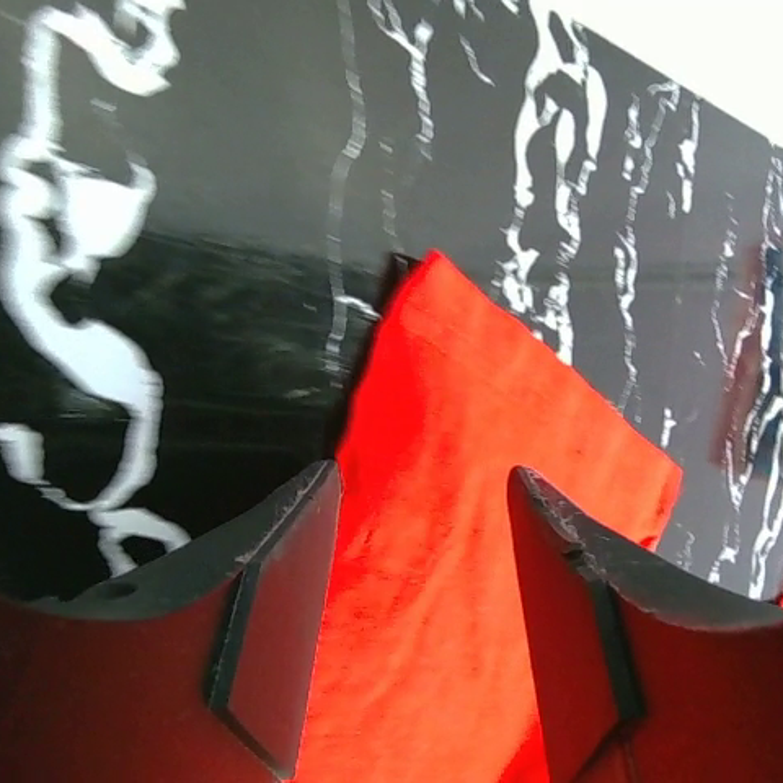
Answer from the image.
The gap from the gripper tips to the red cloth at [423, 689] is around 7.3 centimeters.
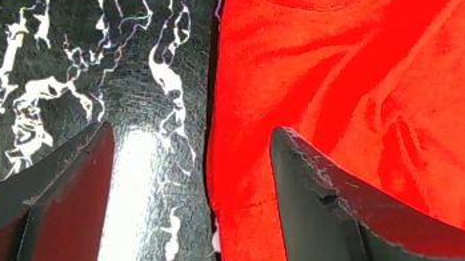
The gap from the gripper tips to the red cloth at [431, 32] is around 32.5 centimeters.
